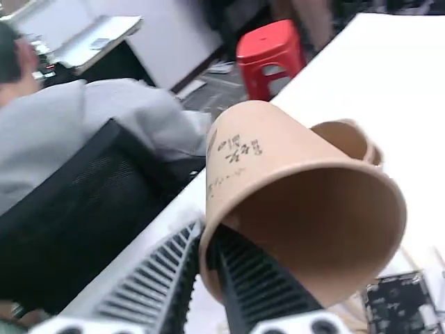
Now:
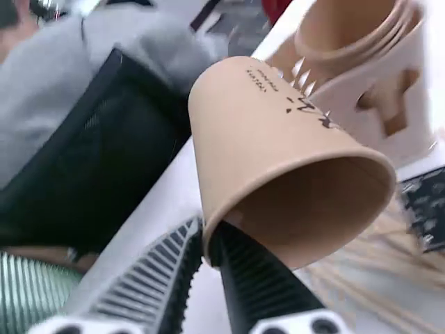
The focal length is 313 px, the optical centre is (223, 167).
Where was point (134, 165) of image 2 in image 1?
[106, 227]
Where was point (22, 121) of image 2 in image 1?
[3, 175]
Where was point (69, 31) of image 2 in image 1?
[68, 97]
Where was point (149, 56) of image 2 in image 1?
[140, 127]
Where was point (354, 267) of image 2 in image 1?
out of view
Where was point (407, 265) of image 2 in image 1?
out of view
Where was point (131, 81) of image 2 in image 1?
[119, 148]
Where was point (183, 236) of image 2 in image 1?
on the gripper
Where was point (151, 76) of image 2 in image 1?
[139, 144]
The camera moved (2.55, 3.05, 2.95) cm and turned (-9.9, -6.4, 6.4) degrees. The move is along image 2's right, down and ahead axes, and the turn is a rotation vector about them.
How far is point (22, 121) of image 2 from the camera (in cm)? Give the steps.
Match in image 1: (3, 175)
Lens distortion: small
With the camera's turn undone = (3, 175) rotated by (9.9, 6.4, -6.4) degrees = (50, 143)
Shift in x = 50 - 22 = 28 px
Pixels from centre = 50 - 223 = -173 px
Depth = (focal length * move right - pixels from centre * move ahead) / shift = (313 * 2.55 - (-173) * 2.95) / 28 = (798.15 - (-510.35)) / 28 = 1308.5 / 28 = 46.7 cm
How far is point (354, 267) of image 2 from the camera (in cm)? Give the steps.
Match in image 1: out of view, so can't triangulate
Depth ≈ 30.7 cm
